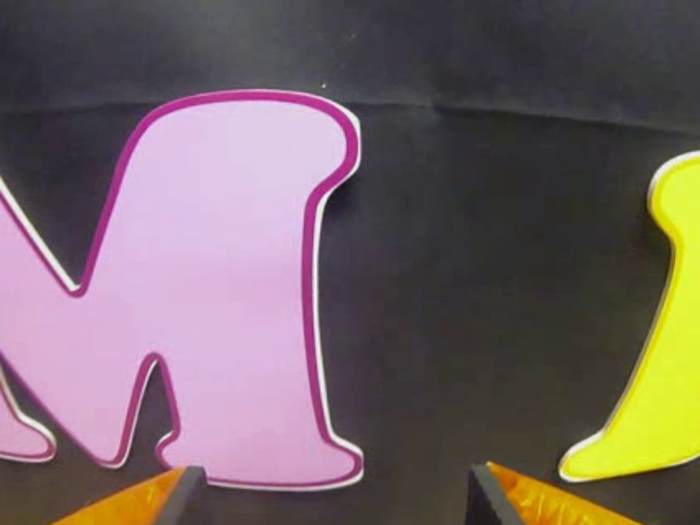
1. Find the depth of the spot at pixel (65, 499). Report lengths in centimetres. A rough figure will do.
39cm.
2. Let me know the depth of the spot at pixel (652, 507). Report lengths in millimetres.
390mm.
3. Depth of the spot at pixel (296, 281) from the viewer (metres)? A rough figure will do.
0.30m.
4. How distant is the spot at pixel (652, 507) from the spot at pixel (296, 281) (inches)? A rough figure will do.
16in.
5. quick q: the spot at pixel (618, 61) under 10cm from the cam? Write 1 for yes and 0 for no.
0
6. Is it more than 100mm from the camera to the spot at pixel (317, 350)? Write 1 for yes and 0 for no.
1
